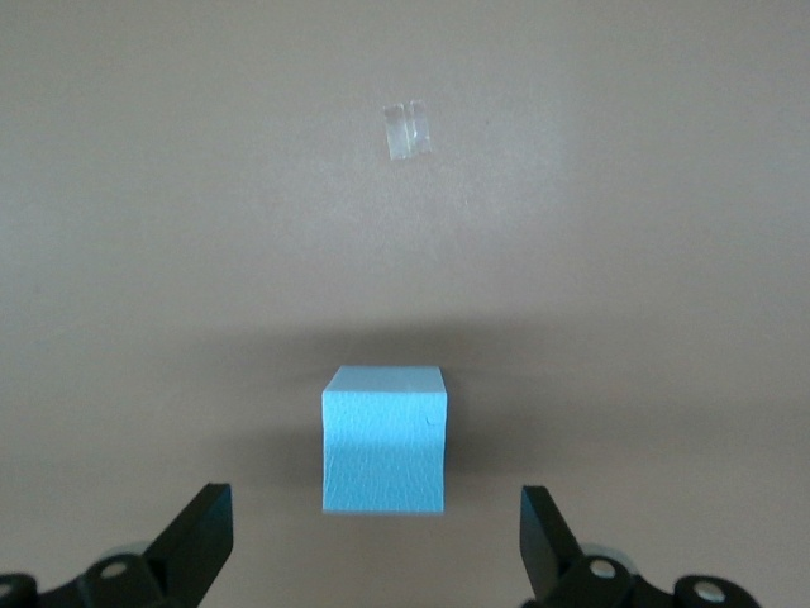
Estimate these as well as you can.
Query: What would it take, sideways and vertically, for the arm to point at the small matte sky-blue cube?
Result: 0.0 inches to the right, 0.7 inches up
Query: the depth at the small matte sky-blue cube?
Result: 7.9 inches
